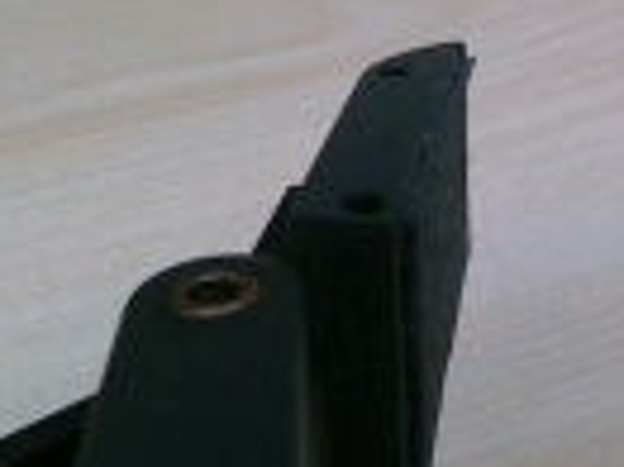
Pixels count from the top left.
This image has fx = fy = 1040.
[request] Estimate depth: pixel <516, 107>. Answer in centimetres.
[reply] Maybe 21.1 centimetres.
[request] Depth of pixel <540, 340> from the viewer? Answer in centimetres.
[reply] Pixel <540, 340> sits about 18.7 centimetres away.
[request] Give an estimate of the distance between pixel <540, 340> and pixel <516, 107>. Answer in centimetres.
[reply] Estimated: 5.1 centimetres.
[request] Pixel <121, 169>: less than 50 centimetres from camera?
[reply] yes
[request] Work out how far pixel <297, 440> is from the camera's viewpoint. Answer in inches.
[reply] Its depth is about 2.5 inches.
